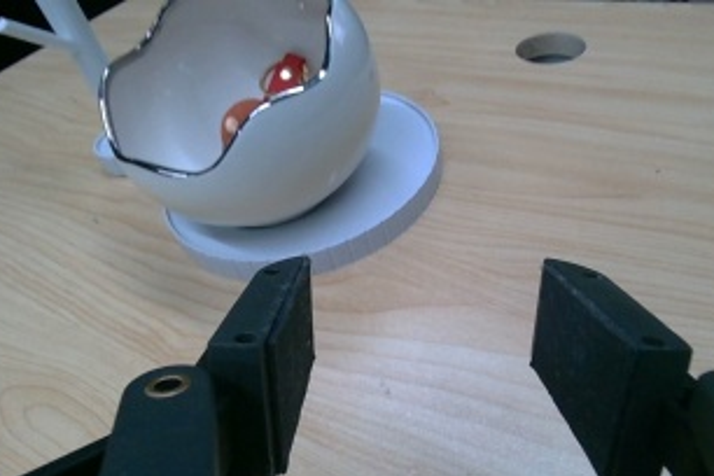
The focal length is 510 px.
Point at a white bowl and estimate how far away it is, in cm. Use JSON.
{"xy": [204, 54], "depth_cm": 28.5}
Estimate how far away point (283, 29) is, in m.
0.286
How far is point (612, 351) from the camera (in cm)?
7.7
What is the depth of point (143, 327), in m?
0.253
